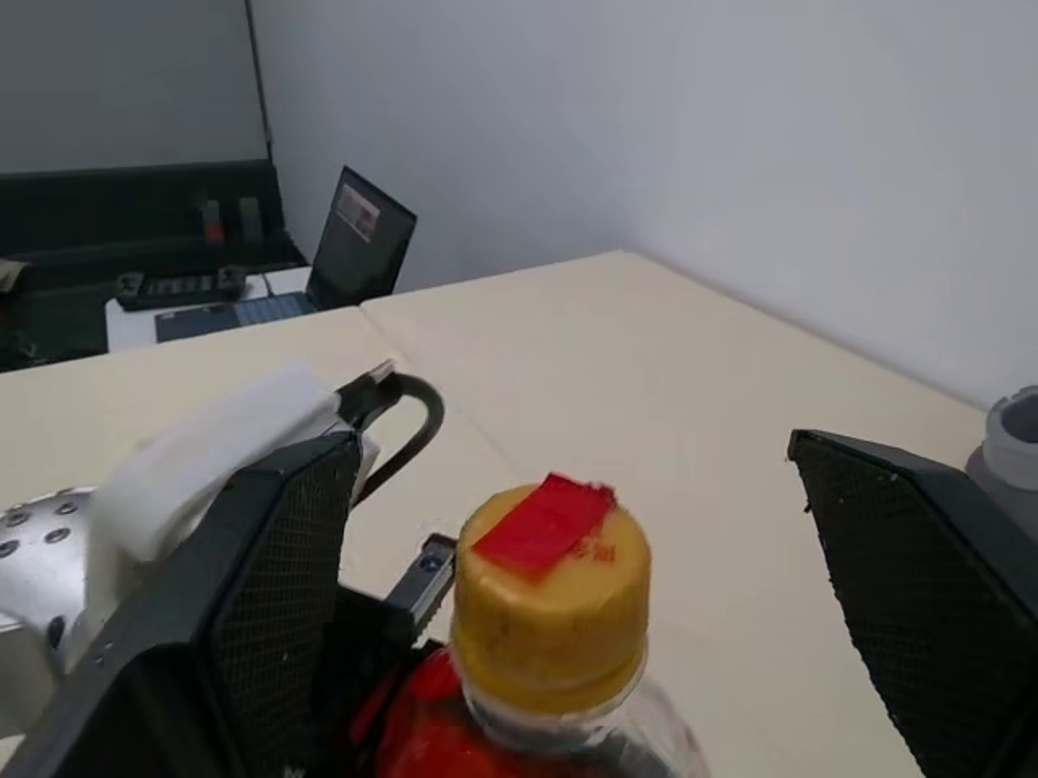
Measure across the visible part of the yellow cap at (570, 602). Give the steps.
True span ≈ 2.6 cm
Edge pixels: (456, 594), (647, 609)
Span in pixels = √((647 − 456)² + (609 − 594)²) = 192 px
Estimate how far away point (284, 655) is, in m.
0.071
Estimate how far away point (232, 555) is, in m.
0.063
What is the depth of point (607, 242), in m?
0.886
